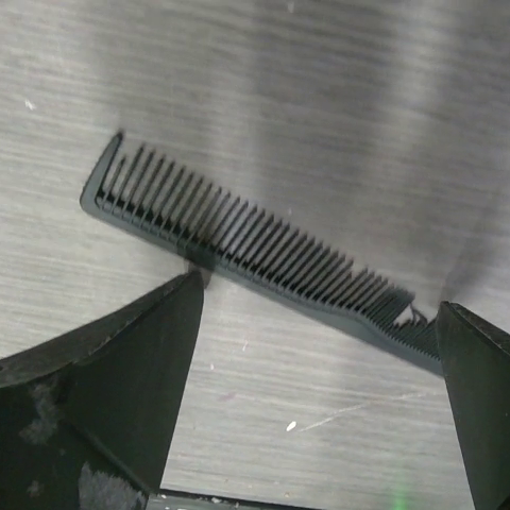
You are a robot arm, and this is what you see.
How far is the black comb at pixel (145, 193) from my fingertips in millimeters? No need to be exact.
62
